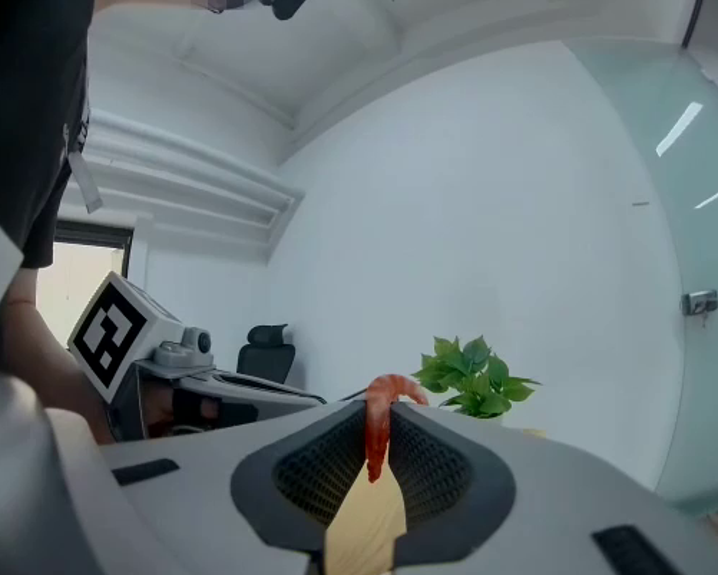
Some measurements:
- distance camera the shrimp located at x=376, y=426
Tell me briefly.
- From where the picture was taken, the shrimp located at x=376, y=426 is about 97 millimeters away.
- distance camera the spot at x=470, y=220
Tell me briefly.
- From where the picture was taken, the spot at x=470, y=220 is about 827 millimeters away.
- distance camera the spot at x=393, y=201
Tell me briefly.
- From where the picture was taken, the spot at x=393, y=201 is about 1082 millimeters away.
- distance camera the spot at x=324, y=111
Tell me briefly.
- From where the picture was taken, the spot at x=324, y=111 is about 1737 millimeters away.
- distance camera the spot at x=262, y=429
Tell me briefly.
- From where the picture was taken, the spot at x=262, y=429 is about 68 millimeters away.
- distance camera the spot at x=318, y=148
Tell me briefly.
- From where the picture was taken, the spot at x=318, y=148 is about 1556 millimeters away.
